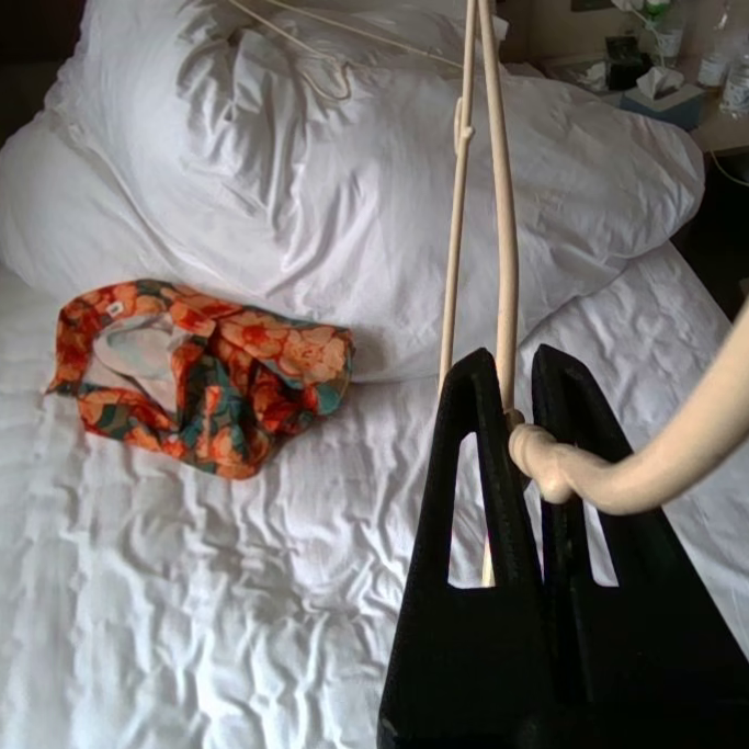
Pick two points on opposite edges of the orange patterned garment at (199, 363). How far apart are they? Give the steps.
True size ≈ 22.2 cm
Endpoints: (175, 457), (217, 299)
Size in pixels = sqrt((217 - 175)^2 + (457 - 299)^2) = 163 px
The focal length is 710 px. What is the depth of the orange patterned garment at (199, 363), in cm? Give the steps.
Distance from the camera = focal length * true size / size in pixels = 710 * 22.2 / 163 = 96.7 cm
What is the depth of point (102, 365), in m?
1.02
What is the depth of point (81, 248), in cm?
105.8
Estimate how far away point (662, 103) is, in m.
1.62
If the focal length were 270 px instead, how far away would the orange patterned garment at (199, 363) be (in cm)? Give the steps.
Distance from the camera = focal length * true size / size in pixels = 270 * 22.2 / 163 = 36.8 cm
